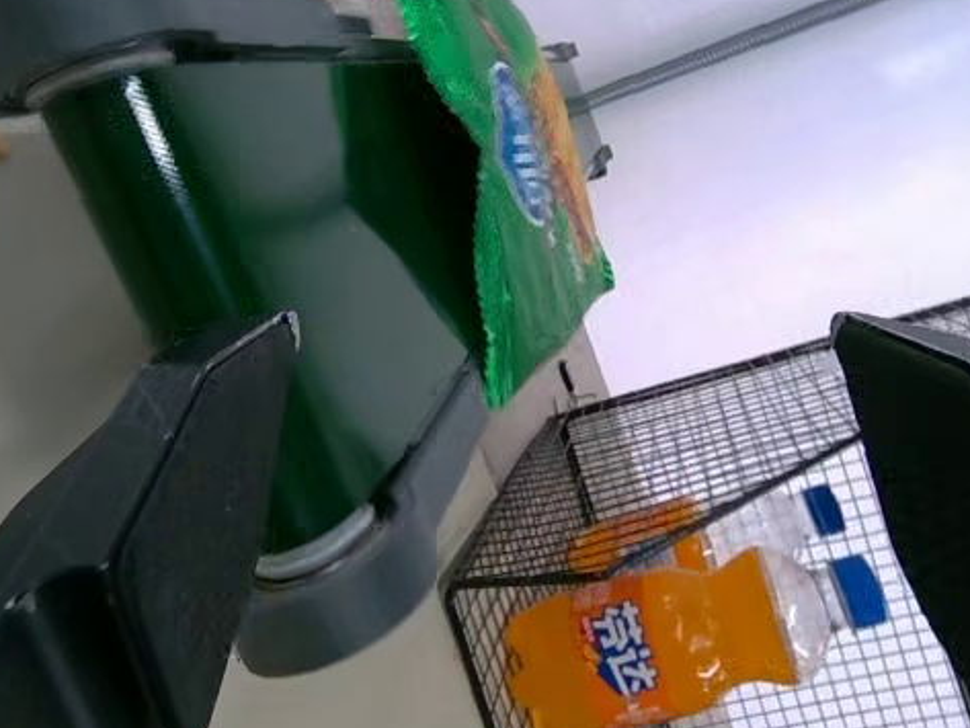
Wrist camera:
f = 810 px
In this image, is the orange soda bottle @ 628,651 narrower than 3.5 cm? no
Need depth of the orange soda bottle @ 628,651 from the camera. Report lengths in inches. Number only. 13
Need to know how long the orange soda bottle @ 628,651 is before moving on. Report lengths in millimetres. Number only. 164
